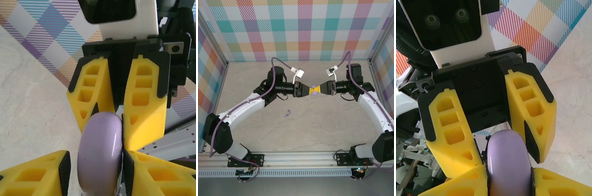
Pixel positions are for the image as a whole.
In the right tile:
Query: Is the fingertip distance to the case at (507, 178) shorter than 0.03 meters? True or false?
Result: True
